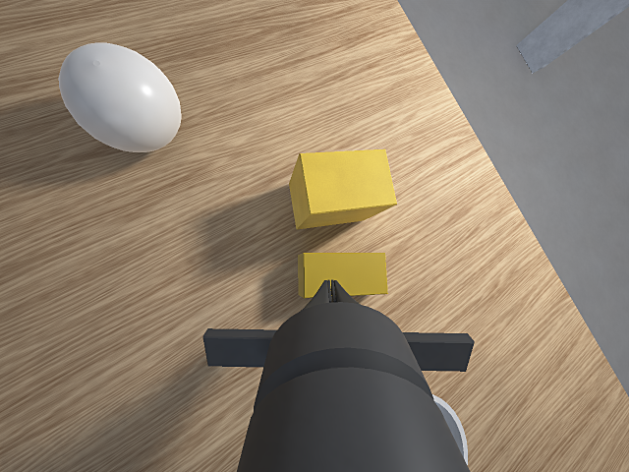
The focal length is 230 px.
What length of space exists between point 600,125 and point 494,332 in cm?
272.1

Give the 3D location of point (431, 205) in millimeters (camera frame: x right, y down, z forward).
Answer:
(128, -34, 256)

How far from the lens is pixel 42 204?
6.89 inches

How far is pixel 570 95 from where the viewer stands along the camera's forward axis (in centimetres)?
177.7

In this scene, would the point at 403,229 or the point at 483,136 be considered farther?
the point at 483,136

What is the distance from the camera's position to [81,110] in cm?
14.2

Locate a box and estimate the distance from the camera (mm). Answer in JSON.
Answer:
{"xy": [340, 187], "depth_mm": 167}

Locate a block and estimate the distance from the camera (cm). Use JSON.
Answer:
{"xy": [343, 269], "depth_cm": 19.2}

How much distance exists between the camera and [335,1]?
266 millimetres

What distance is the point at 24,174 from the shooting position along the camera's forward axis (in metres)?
0.175

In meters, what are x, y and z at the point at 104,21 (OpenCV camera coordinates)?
(-0.184, -0.188, 0.205)

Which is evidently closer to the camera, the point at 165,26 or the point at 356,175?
the point at 356,175

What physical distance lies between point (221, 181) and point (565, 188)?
2.316 meters

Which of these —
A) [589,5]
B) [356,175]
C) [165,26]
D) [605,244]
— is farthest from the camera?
[605,244]

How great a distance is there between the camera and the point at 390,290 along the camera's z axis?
230 mm

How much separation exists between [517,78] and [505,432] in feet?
7.604

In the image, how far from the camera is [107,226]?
18.3 cm

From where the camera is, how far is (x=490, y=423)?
0.767 ft

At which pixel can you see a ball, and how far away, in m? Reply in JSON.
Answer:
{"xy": [120, 97], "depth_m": 0.141}

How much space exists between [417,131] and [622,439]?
1.396 ft
